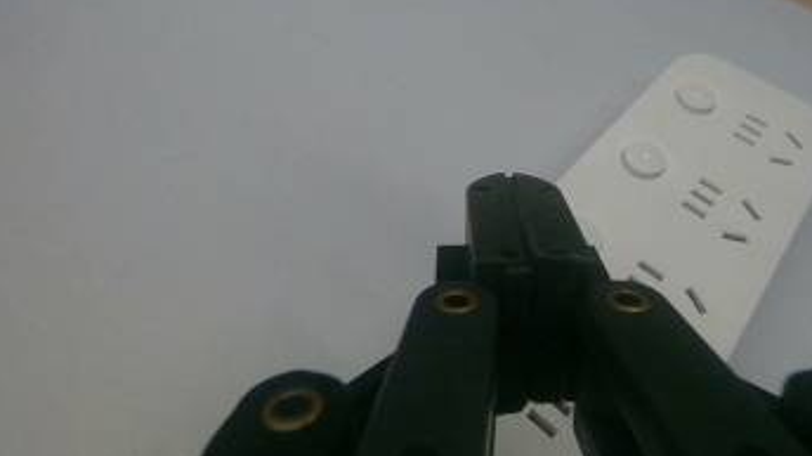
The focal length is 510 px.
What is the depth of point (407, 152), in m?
0.208
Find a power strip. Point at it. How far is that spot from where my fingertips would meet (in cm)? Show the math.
Where the fingertips would meet: pixel (493, 223), depth ≈ 11.2 cm
Power strip: pixel (718, 178), depth ≈ 17.4 cm
Forward = object depth − fingertip depth = 17.4 − 11.2 = 6.2 cm
Right of the fingertips ≈ 8.2 cm
Down from the fingertips ≈ -1.1 cm
Total distance = √(forward² + right² + down²) = √(6.2² + 8.2² + (-1.1)²) = 10.3 cm
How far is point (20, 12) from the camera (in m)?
0.233
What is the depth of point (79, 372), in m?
0.147
